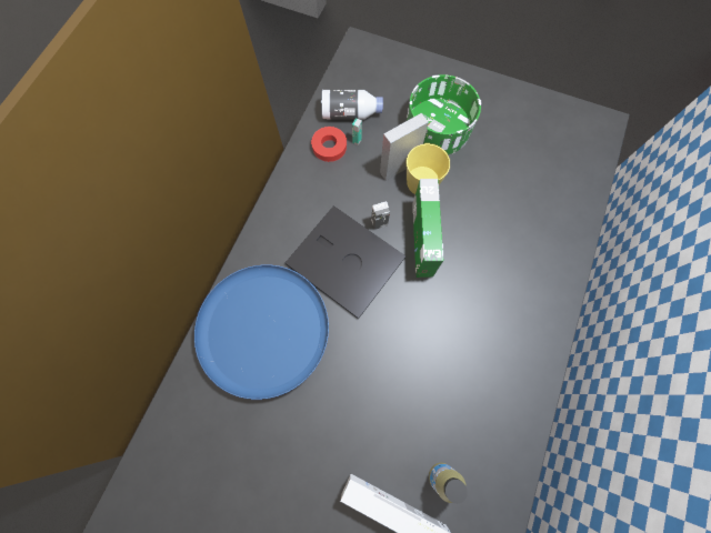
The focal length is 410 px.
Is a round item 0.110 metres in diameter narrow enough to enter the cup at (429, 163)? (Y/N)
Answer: N
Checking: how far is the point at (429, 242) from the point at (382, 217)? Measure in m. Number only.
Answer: 0.110
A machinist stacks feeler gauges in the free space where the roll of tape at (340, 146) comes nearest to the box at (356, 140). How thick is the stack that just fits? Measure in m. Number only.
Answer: 0.013
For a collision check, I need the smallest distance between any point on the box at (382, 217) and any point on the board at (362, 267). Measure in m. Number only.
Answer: 0.010
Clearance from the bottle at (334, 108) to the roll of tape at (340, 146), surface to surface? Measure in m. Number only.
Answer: 0.020
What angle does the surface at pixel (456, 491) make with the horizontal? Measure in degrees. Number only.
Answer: 0
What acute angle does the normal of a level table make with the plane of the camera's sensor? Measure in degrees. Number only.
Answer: 73
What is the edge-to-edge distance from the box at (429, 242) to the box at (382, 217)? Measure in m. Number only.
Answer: 0.050
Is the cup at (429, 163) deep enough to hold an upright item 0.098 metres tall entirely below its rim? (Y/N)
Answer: N
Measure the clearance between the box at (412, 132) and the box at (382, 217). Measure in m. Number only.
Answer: 0.077
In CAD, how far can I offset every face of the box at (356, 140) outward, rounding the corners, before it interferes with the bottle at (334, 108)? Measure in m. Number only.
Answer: 0.030
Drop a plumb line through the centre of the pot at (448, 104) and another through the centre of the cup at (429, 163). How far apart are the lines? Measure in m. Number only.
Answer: 0.134
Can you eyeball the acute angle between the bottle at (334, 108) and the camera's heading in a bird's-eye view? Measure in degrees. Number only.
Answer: 88
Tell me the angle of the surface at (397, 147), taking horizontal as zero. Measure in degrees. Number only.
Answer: 89
